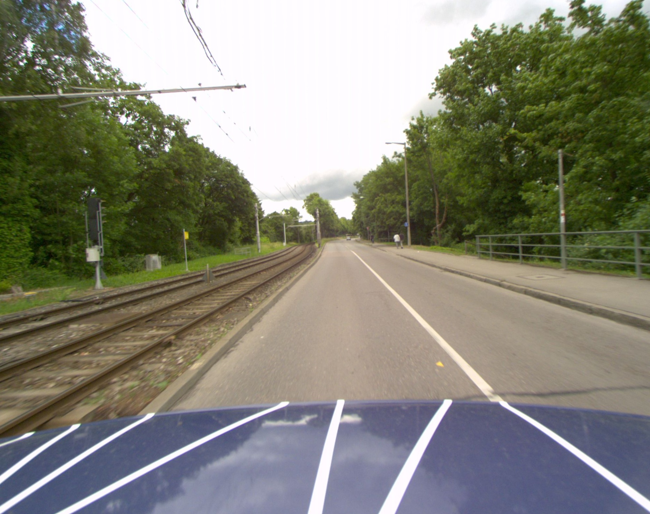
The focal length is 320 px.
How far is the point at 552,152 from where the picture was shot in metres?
13.9

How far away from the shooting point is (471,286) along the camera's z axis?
30.5 feet

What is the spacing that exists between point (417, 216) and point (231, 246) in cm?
2752

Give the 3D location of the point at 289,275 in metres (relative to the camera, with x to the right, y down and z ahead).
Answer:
(-1.58, 0.86, 15.17)

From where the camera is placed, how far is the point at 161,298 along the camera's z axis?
10830 mm

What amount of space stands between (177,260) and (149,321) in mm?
22625

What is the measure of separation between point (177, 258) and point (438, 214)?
25686mm

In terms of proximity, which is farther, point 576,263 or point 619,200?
point 619,200

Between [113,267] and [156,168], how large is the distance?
21.6 feet

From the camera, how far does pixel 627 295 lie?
6.18m

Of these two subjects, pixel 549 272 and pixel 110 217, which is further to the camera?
pixel 110 217

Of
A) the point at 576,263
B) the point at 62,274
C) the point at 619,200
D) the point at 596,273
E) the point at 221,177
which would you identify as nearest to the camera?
the point at 596,273

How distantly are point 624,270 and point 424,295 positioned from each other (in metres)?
6.79

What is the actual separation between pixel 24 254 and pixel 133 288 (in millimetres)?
3939

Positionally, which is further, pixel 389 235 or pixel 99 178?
pixel 389 235

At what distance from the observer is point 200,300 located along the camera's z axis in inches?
392

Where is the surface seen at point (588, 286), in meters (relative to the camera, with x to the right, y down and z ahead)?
(6.26, 0.71, 7.21)

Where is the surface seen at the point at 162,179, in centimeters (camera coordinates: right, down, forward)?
(-1063, -513, 2133)

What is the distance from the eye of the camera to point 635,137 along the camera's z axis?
10.6 meters

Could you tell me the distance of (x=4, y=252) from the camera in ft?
39.4

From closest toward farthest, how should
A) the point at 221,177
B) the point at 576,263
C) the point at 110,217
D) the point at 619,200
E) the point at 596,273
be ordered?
1. the point at 596,273
2. the point at 576,263
3. the point at 619,200
4. the point at 110,217
5. the point at 221,177

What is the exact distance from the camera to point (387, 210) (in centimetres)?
3759

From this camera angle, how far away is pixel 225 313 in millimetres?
7806
